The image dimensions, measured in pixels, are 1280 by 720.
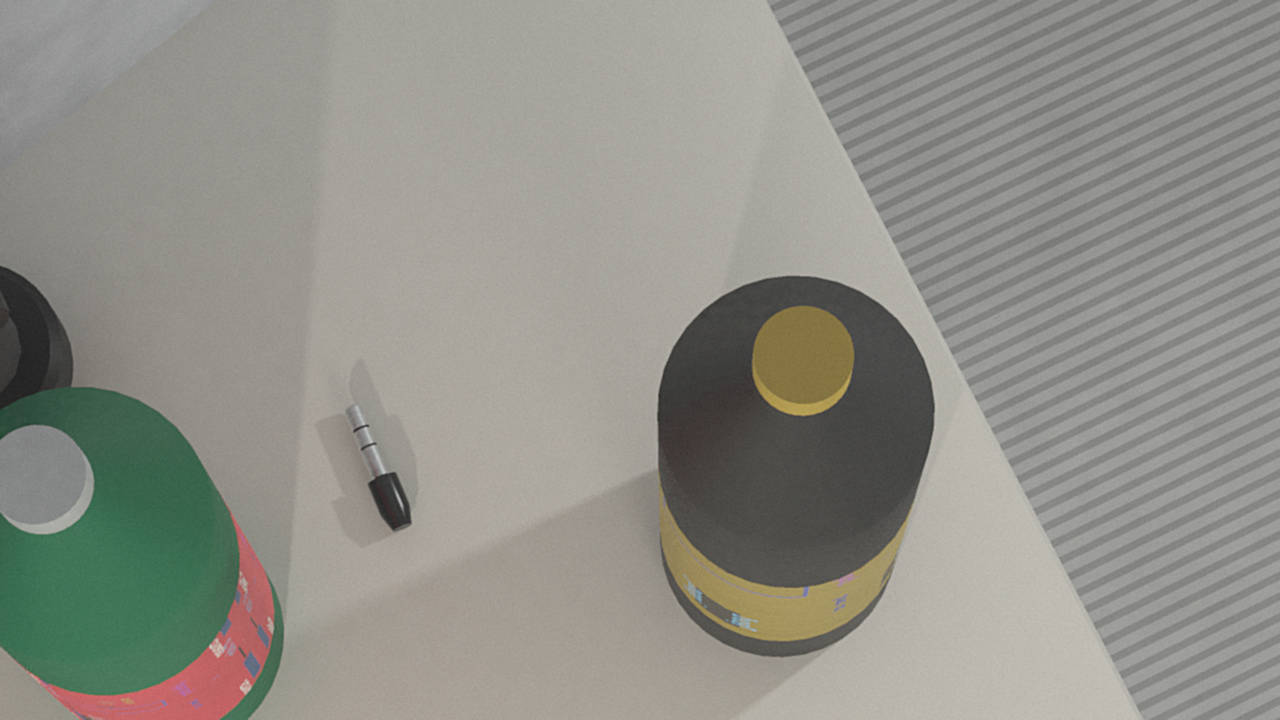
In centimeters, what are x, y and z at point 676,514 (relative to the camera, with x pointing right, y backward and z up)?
(1.2, -132.9, -5.1)

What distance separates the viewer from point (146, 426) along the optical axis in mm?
1261

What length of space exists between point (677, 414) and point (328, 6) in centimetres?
35.0

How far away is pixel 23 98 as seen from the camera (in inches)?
58.58

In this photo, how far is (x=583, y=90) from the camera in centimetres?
154.0

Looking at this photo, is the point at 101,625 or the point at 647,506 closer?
the point at 101,625

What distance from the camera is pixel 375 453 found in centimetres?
150.0

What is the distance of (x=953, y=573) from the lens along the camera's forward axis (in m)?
1.497

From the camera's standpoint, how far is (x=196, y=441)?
151.1 centimetres

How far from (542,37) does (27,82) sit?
0.657 ft

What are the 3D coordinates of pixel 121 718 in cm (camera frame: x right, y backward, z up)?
(-17.9, -138.9, -12.4)

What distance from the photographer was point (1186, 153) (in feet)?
7.755

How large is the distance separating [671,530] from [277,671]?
0.194 m

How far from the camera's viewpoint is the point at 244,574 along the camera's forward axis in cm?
135.8

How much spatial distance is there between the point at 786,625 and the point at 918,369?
17.7 cm

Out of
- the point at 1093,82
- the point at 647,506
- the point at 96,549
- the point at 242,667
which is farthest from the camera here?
the point at 1093,82

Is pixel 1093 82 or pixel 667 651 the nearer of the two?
pixel 667 651
